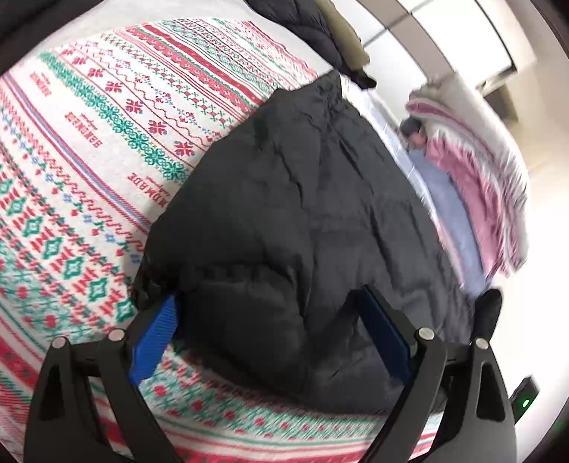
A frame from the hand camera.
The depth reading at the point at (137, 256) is 3.7 inches.
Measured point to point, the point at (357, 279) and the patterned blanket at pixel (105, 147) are 6.4 inches apart.
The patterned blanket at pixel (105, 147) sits 3.7 inches from the camera.
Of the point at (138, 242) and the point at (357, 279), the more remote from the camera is the point at (357, 279).
